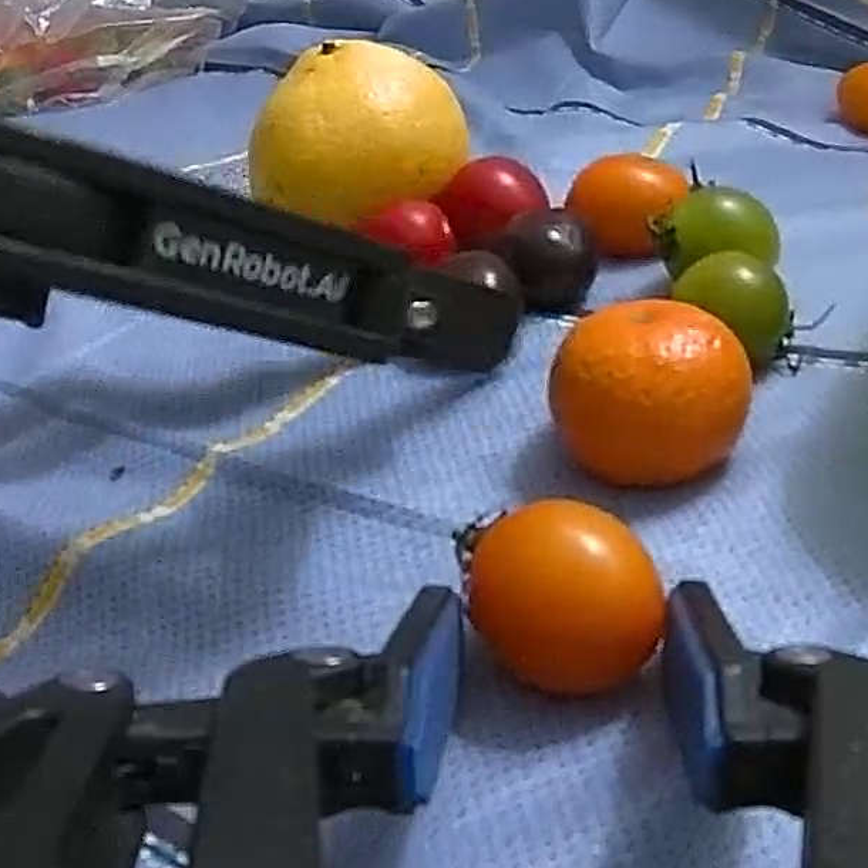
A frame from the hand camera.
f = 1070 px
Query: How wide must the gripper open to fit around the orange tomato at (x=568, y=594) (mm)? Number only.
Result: 26
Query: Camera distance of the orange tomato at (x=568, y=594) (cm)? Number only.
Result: 13.4
